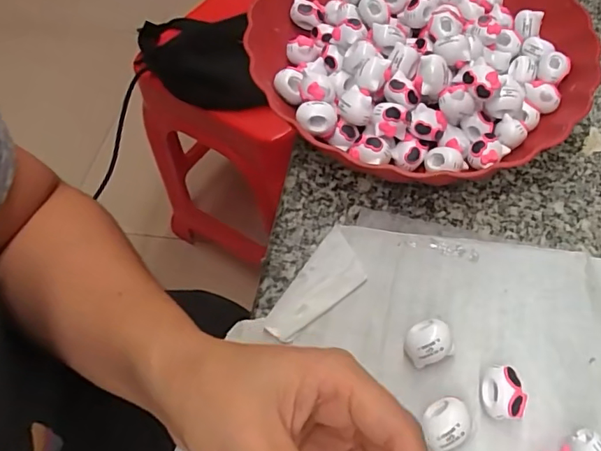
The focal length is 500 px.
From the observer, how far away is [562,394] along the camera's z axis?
25.9 cm

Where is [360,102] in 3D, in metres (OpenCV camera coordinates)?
(0.038, -0.079, 0.312)

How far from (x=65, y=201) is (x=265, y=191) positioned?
410mm

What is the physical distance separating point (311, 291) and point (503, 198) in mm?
141

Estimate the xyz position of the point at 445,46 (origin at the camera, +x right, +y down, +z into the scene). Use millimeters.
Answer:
(97, -121, 317)

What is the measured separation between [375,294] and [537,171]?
0.145 meters

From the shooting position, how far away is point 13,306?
0.981ft

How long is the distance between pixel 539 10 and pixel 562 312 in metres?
0.242

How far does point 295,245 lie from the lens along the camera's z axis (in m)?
0.319

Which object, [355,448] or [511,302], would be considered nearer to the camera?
[355,448]

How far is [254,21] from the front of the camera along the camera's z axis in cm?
35.4

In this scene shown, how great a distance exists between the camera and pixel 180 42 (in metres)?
0.714

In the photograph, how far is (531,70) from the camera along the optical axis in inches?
13.37

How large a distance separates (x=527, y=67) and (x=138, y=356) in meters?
0.310

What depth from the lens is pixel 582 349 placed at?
0.267 meters

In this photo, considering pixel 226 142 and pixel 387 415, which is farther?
pixel 226 142

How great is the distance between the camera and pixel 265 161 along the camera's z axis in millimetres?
715

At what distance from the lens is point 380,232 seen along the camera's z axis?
310mm

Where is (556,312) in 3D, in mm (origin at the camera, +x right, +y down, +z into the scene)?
(148, 52, 275)

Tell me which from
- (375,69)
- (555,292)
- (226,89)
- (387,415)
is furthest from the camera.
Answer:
(226,89)

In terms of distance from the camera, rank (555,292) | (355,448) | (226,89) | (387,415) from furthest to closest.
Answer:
1. (226,89)
2. (555,292)
3. (355,448)
4. (387,415)

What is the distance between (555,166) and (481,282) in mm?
110
